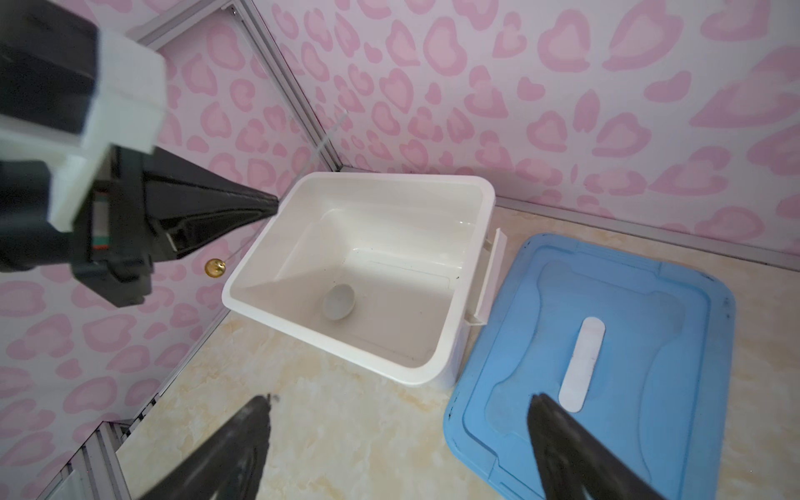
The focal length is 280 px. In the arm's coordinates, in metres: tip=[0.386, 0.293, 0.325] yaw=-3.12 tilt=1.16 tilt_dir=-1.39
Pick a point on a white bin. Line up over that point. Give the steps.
White bin: at (384, 233)
Spot straight below the gripper: (483, 462)
Gap right in the picture ≈ -0.108 m
Gap up in the picture ≈ 0.314 m
Picture right, in the arm's axes = (cos(yaw), sin(yaw)) = (cos(-3.12), sin(-3.12)) = (-1.000, -0.022)
Picture up, in the arm's axes = (-sin(yaw), cos(yaw)) = (0.022, -1.000)
Move = gap right * picture right + gap up * picture up = -0.108 * (-1.000, -0.022) + 0.314 * (0.022, -1.000) = (0.115, -0.312) m
Target = tip + move = (0.386, 0.293) + (0.115, -0.312) = (0.501, -0.019) m
Length of the move = sqrt(0.115^2 + (-0.312)^2) = 0.333 m
Lined up already (within 0.02 m)? 0.333 >= 0.02, so no
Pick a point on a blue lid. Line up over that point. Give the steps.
Blue lid: at (656, 398)
Spot straight below the gripper: (483, 462)
Gap right in the picture ≈ 0.191 m
Gap up in the picture ≈ 0.049 m
Picture right, in the arm's axes = (cos(yaw), sin(yaw)) = (cos(-3.12), sin(-3.12)) = (-1.000, -0.022)
Picture up, in the arm's axes = (-sin(yaw), cos(yaw)) = (0.022, -1.000)
Move = gap right * picture right + gap up * picture up = 0.191 * (-1.000, -0.022) + 0.049 * (0.022, -1.000) = (-0.190, -0.053) m
Target = tip + move = (0.386, 0.293) + (-0.190, -0.053) = (0.196, 0.240) m
Length of the move = sqrt((-0.190)^2 + (-0.053)^2) = 0.197 m
Lined up already (within 0.02 m)? 0.197 >= 0.02, so no
